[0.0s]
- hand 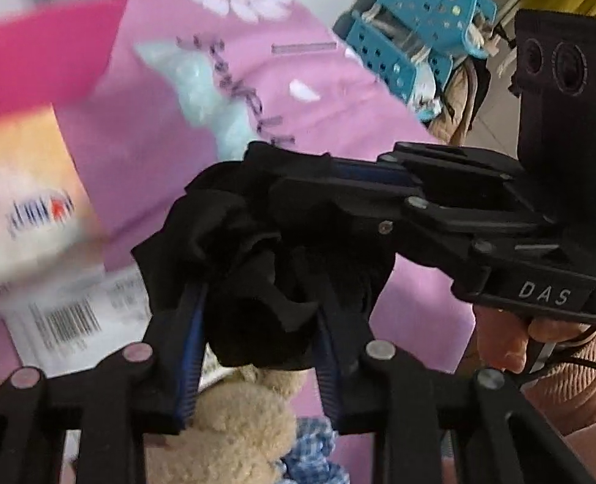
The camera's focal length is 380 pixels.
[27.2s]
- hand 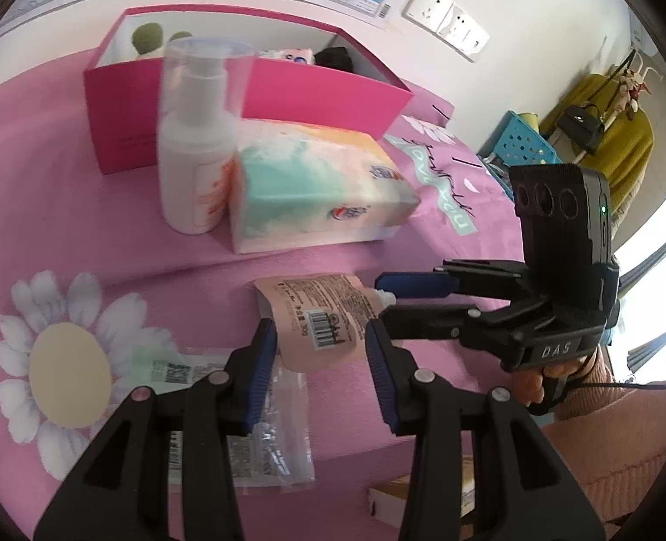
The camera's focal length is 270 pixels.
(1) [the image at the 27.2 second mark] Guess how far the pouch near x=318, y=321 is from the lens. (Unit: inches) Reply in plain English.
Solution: Approximately 4.9 in.
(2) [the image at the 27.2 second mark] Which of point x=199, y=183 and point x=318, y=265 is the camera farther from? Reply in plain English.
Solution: Point x=318, y=265 sits farther back.
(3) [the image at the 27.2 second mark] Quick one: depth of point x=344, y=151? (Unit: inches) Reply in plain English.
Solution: 6.5 in from the camera.
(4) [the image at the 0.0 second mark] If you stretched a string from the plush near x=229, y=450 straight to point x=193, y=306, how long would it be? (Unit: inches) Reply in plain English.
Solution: About 3.1 in, straight-line.
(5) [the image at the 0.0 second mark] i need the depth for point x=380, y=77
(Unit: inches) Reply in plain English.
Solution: Point x=380, y=77 sits about 29.1 in away.
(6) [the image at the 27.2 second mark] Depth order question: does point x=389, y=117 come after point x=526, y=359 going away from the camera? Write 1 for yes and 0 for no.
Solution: 1
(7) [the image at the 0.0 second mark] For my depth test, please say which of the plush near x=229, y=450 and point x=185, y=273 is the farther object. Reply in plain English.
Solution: The plush near x=229, y=450 is deeper.
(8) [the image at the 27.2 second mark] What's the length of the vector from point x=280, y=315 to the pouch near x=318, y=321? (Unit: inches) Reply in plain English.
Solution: That's roughly 0.7 in.
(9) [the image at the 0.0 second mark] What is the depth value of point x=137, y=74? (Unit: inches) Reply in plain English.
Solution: About 9.5 in from the camera.
